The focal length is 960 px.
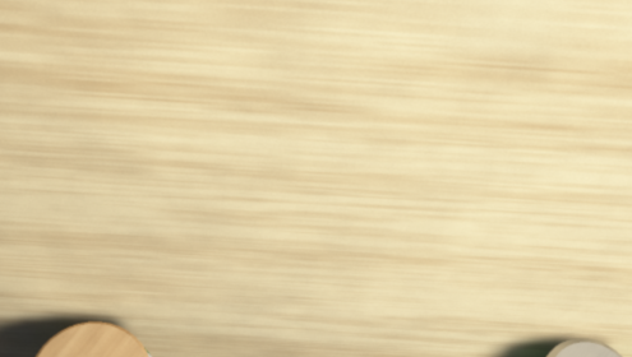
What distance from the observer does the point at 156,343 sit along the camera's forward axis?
1.879 ft

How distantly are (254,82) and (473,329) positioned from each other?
0.25 meters

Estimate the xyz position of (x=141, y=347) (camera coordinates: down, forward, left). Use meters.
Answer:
(0.093, 0.524, 0.096)

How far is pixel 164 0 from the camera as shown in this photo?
1.039 ft

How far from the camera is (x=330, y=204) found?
42.5cm

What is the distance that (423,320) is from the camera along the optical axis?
53.0 cm

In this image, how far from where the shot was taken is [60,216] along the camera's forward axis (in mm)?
443

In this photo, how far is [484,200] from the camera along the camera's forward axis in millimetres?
418

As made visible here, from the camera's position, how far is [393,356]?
0.58 meters

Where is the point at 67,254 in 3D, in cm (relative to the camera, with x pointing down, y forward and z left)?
(3.8, 47.6, 12.4)

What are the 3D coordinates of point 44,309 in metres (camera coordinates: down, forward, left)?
(0.074, 0.535, 0.153)

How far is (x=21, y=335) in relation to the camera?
0.57 m

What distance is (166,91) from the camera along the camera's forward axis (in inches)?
14.11
